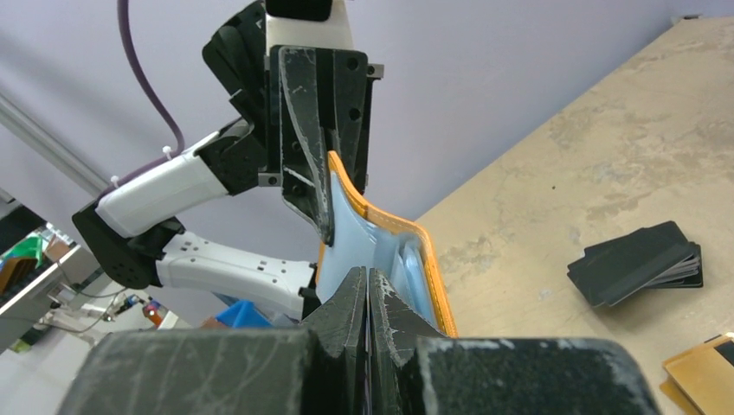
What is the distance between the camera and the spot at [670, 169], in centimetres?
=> approximately 45.4 cm
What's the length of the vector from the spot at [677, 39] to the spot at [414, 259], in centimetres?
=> approximately 77.7 cm
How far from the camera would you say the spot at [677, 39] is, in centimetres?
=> approximately 64.4 cm
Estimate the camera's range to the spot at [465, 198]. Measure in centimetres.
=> approximately 70.1 cm
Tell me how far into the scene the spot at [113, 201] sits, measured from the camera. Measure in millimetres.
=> approximately 421 mm
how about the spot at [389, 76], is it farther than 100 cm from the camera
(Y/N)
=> N
